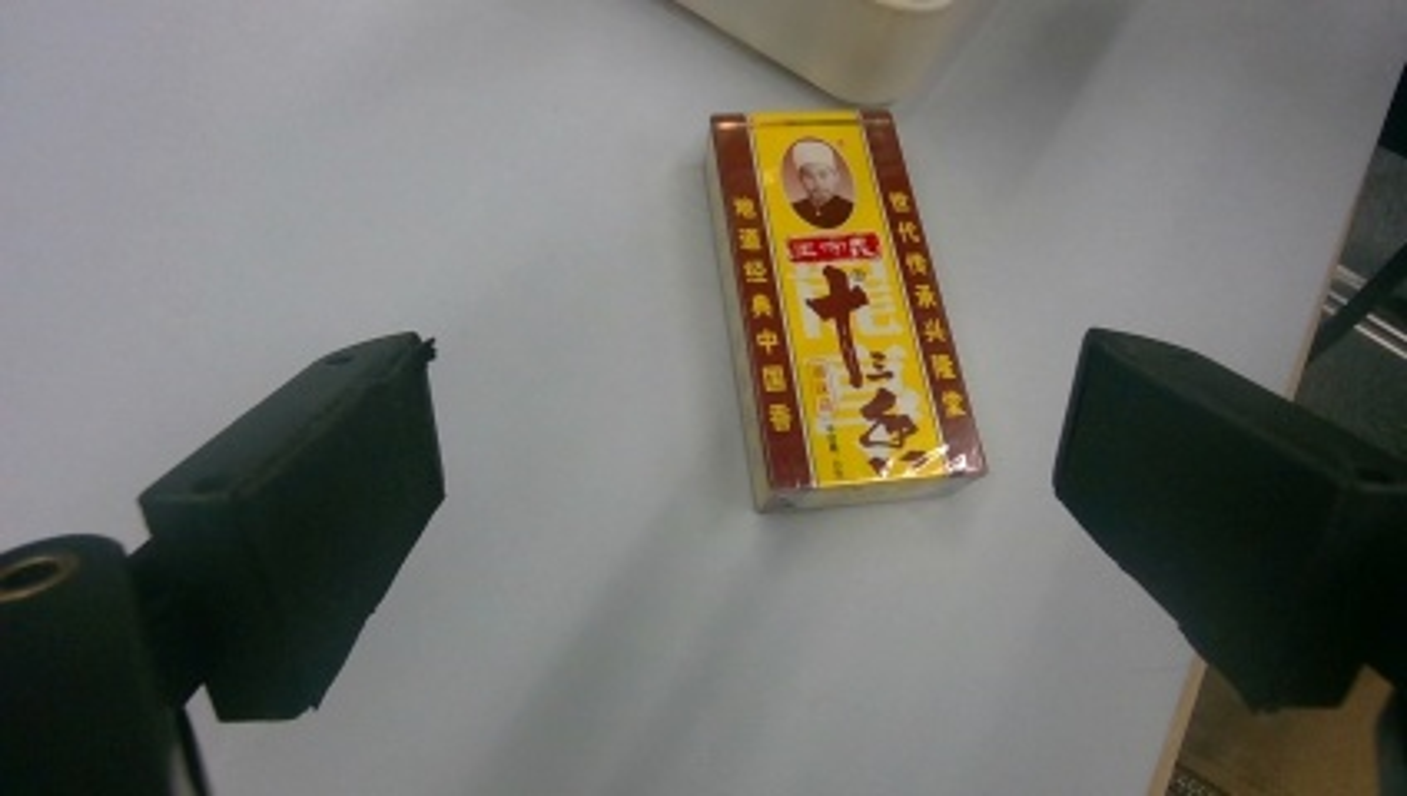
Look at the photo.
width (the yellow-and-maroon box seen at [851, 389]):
2.4 inches
